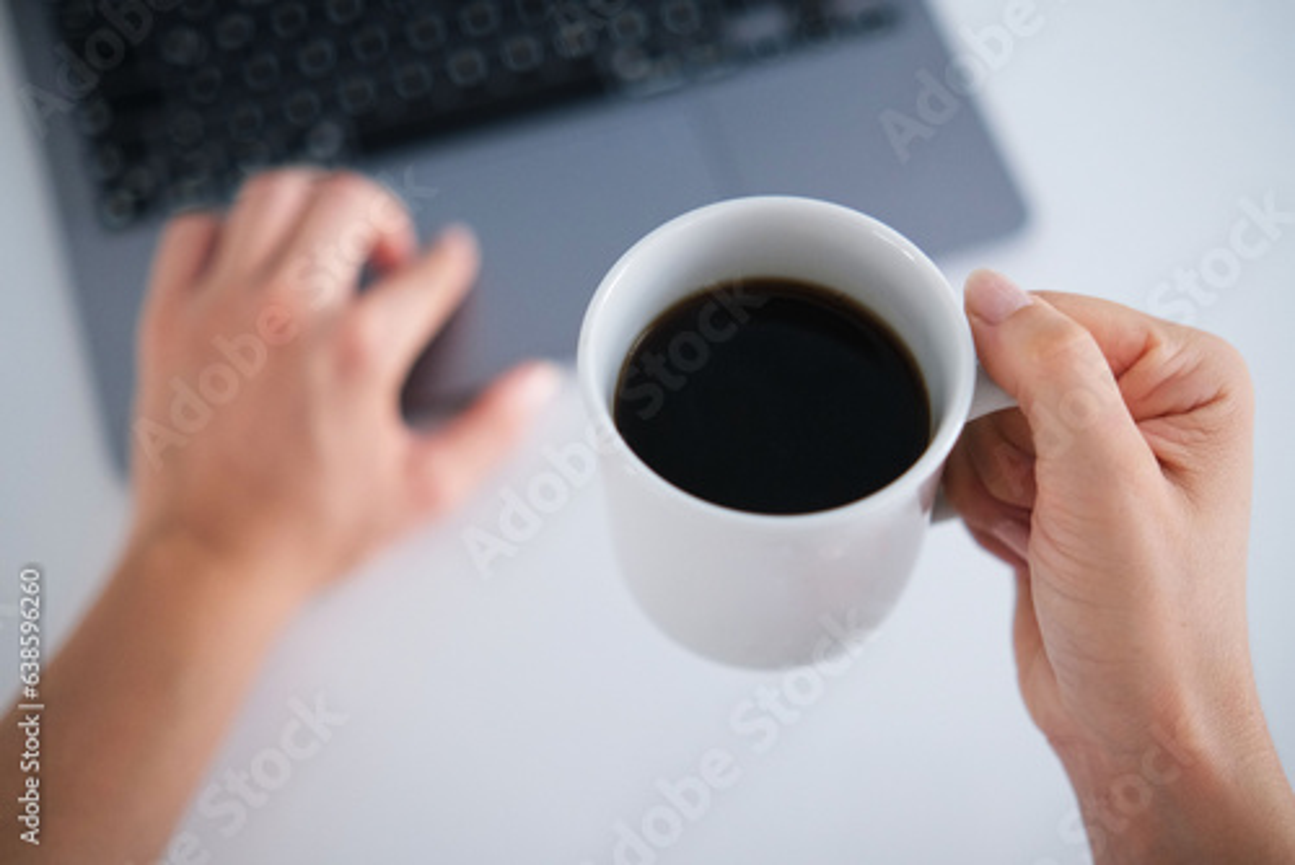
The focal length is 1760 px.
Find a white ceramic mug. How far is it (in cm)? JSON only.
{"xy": [754, 550], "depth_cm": 36.5}
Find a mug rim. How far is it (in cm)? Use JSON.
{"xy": [814, 516], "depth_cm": 35.7}
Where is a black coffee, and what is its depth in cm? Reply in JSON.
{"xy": [773, 397], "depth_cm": 41.5}
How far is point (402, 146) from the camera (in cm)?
52.9
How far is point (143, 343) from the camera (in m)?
0.512
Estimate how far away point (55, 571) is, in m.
0.492
